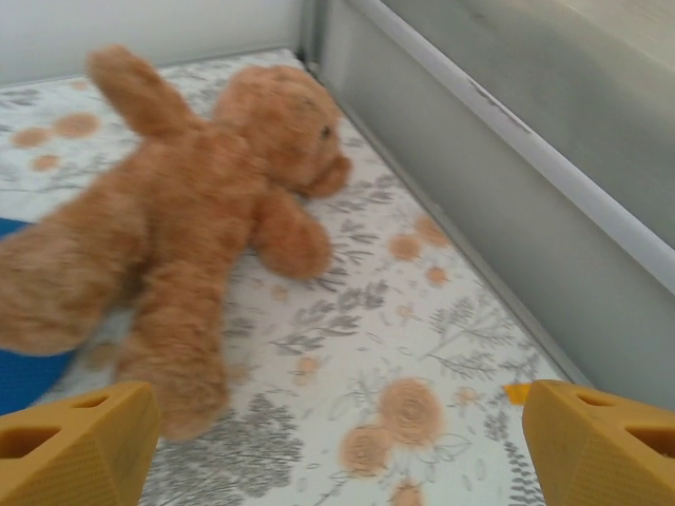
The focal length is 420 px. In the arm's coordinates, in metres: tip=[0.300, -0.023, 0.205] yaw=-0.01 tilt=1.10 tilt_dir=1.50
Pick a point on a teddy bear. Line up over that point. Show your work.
Teddy bear: pixel (179, 232)
Spot straight below the gripper: (304, 501)
Gap right in the image ≈ -0.091 m
Gap up in the image ≈ 0.145 m
Image right, in the arm's axes = (cos(yaw), sin(yaw)) = (cos(-0.01), sin(-0.01)) = (1.000, -0.010)
Image up, in the arm's axes = (-sin(yaw), cos(yaw)) = (0.010, 1.000)
Move = gap right * image right + gap up * image up = -0.091 * (1.000, -0.010) + 0.145 * (0.010, 1.000) = (-0.090, 0.146) m
Goal = tip + move = (0.300, -0.023) + (-0.090, 0.146) = (0.210, 0.123) m
Length of the move = sqrt((-0.090)^2 + 0.146^2) = 0.172 m
Already lined up (within 0.02 m)? 0.172 >= 0.02, so no
